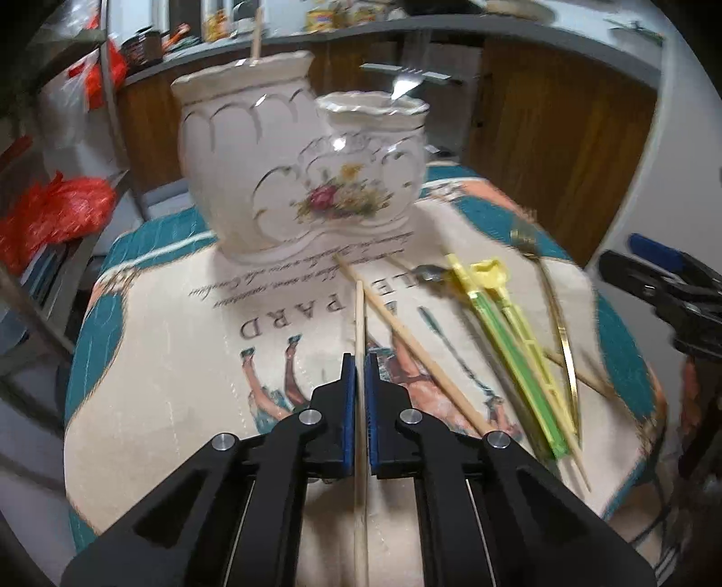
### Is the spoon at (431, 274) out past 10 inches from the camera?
Nope.

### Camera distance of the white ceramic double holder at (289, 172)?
Approximately 5 inches.

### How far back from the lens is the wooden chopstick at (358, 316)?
Approximately 6 inches.

